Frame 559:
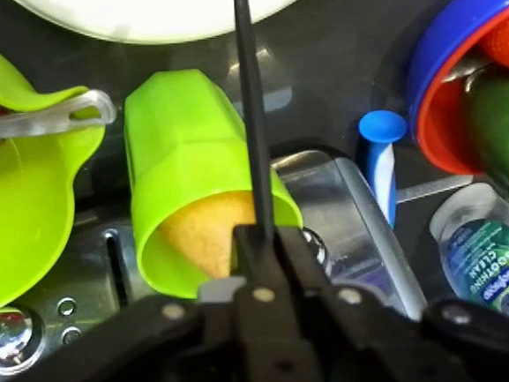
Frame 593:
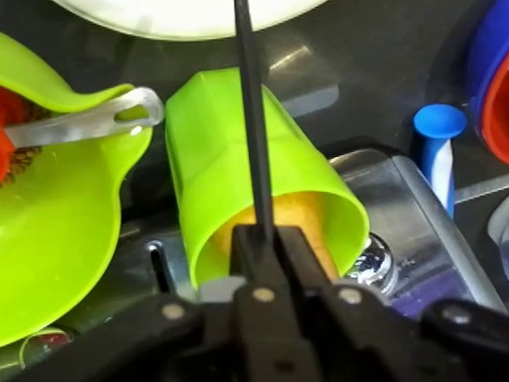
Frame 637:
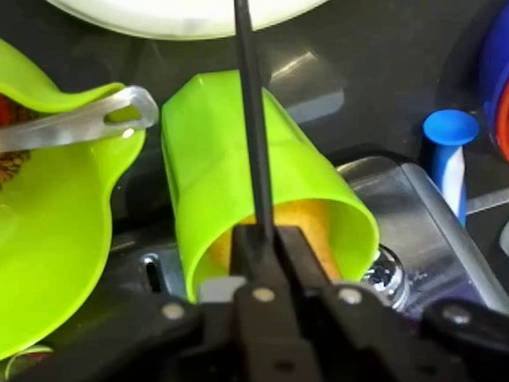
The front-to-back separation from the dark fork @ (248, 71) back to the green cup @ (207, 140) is 11.4 centimeters.
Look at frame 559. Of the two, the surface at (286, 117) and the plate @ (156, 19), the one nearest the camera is the plate @ (156, 19).
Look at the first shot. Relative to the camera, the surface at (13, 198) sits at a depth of 34.3 centimeters.
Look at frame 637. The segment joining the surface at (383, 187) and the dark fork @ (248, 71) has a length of 20.5 centimeters.
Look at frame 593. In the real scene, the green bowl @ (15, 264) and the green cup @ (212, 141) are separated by 12.6 centimeters, point to point.
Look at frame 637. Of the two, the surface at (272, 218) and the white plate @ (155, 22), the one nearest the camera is the surface at (272, 218).
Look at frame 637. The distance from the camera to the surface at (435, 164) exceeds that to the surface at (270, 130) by 12.3 centimeters.
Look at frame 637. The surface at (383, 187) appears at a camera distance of 37.1 centimeters.
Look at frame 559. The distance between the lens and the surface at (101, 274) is 37.4 centimeters.
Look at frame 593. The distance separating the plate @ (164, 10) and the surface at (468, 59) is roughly 19.2 centimeters.
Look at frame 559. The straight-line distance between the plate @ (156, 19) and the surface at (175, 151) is 6.8 centimeters.
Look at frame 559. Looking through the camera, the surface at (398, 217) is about 55.8 centimeters away.
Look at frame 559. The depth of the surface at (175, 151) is 32.0 centimeters.
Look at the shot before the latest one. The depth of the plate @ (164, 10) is 29.7 centimeters.
